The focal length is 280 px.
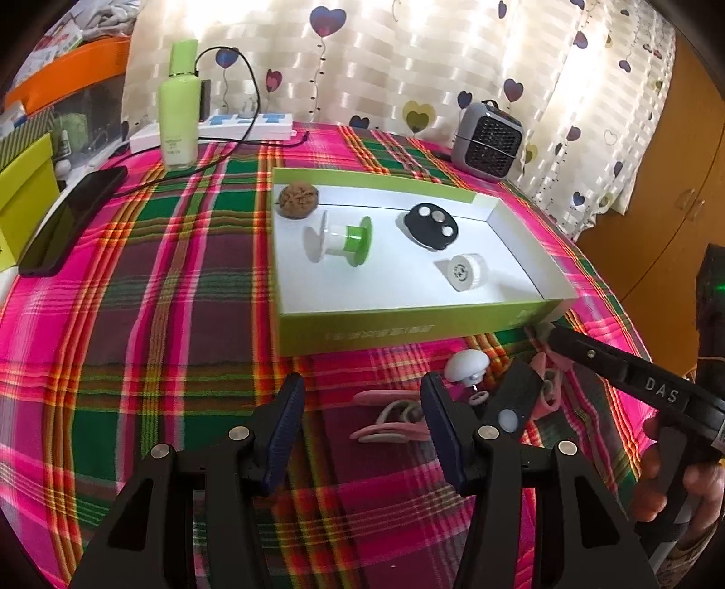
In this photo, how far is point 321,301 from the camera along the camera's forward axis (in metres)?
0.17

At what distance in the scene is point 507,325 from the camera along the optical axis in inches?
7.22

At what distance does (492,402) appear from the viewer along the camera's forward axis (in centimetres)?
12.6

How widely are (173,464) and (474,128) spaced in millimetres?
500

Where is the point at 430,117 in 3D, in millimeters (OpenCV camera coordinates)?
(146, -410, 486)

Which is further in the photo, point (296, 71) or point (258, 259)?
point (296, 71)

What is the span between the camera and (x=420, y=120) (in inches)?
19.42

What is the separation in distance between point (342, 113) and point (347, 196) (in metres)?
0.34

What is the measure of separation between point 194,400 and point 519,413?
16.5 centimetres

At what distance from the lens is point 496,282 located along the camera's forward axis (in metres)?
0.22

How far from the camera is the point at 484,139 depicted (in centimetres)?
36.4

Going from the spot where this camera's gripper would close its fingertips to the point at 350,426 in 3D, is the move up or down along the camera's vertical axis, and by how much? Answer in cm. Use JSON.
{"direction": "down", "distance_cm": 2.1}

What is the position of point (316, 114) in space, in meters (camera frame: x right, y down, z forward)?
(-0.089, -0.370, 0.436)

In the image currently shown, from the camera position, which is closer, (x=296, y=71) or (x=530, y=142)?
(x=296, y=71)

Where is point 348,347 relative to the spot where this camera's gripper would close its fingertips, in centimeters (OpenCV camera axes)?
(-0.7, -1.4, 1.3)

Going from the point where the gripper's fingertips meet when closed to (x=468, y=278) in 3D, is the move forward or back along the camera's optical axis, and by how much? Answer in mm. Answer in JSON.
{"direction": "forward", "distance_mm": 61}

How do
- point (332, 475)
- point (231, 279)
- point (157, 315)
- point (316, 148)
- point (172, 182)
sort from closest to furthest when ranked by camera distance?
point (332, 475) < point (157, 315) < point (231, 279) < point (172, 182) < point (316, 148)

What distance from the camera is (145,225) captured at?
172 millimetres

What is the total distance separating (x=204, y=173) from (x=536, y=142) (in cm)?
76.7

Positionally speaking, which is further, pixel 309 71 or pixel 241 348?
pixel 309 71

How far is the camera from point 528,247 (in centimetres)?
24.4

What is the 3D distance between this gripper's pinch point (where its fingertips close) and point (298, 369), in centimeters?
3.3

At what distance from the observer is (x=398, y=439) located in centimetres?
11.4

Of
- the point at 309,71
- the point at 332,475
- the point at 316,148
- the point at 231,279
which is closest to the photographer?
the point at 332,475

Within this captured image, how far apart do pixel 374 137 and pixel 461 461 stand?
506 mm

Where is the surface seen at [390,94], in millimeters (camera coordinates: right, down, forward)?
(56, -429, 439)

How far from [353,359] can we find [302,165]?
0.24 meters
